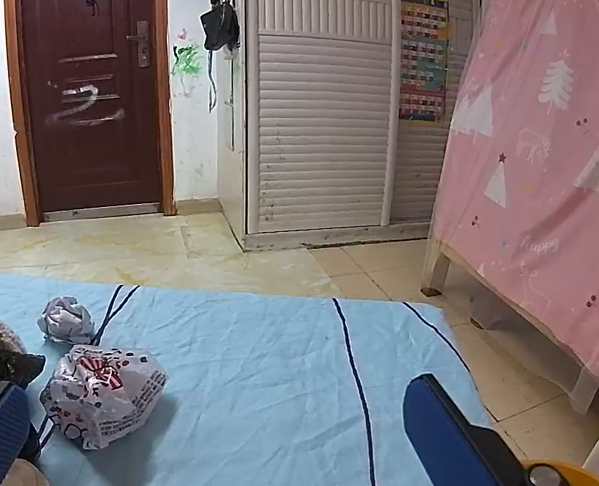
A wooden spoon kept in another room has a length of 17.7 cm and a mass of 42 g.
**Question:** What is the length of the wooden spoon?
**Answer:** The wooden spoon is 17.7 cm long.

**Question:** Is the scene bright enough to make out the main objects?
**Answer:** Yes, the room is lit well enough to see the main objects clearly.

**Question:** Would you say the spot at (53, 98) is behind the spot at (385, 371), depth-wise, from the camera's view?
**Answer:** yes

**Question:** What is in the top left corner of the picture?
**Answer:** It is a dark reddish-brown door with a metal handle.

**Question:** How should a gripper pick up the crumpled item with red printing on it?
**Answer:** Pinch it gently from both sides

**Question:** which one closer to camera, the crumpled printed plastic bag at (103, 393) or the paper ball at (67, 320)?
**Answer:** the crumpled printed plastic bag

